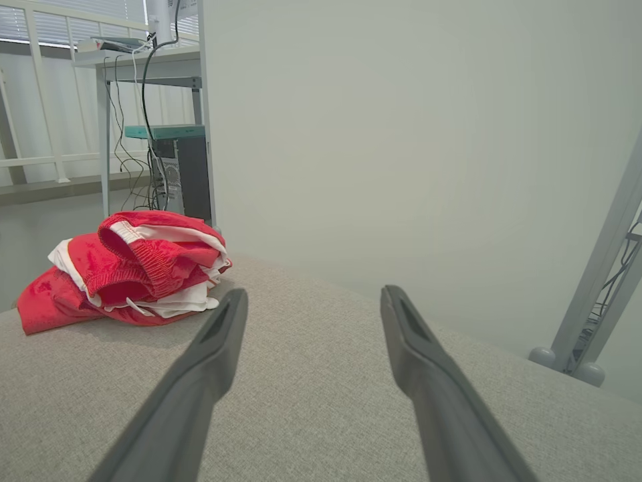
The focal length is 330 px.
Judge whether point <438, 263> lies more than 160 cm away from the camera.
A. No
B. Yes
A. No

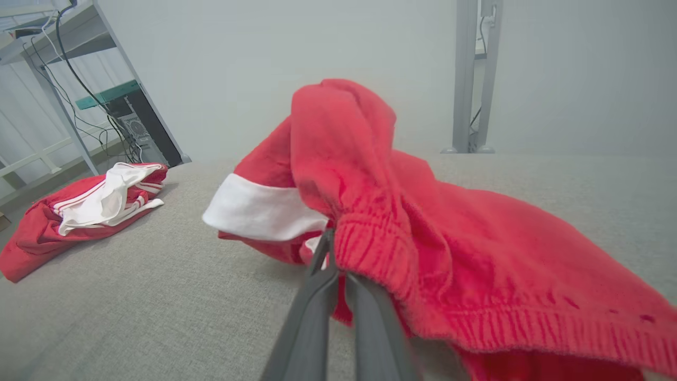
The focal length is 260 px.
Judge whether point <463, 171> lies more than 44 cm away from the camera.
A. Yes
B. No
B. No

